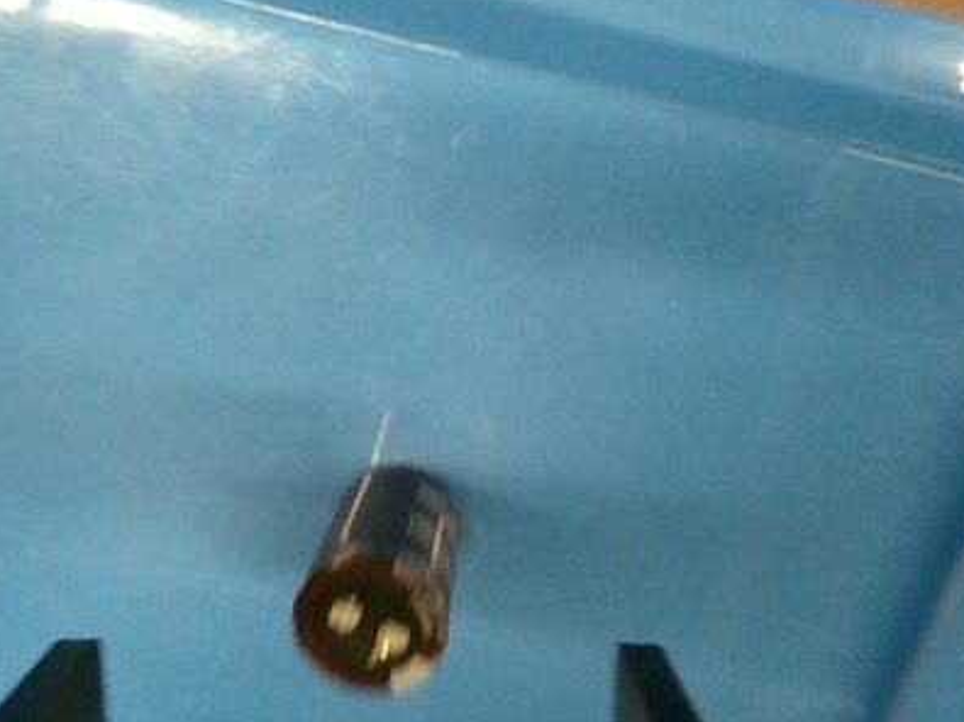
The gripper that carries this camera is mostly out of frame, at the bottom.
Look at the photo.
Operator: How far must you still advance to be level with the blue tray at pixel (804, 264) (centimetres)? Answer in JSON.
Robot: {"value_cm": 4.1}
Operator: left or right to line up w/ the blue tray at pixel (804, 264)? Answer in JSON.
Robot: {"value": "right"}
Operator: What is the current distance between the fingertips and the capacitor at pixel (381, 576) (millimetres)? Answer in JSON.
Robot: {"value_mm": 23}
